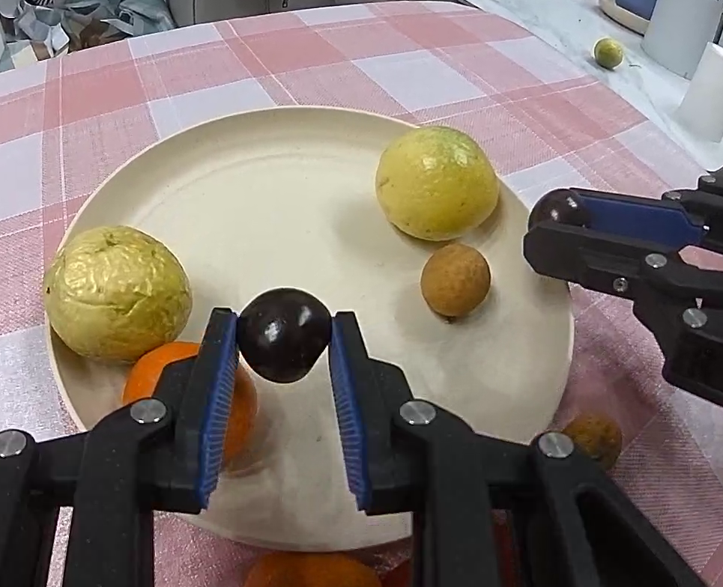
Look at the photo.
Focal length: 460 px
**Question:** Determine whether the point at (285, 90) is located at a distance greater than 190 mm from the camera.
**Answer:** yes

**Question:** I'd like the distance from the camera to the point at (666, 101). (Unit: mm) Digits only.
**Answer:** 624

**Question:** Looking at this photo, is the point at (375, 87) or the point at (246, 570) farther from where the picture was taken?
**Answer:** point at (375, 87)

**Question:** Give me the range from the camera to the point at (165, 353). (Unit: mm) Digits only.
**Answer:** 137

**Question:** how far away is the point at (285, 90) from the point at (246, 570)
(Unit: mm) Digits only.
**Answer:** 285

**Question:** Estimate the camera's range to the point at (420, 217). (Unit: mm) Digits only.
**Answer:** 197

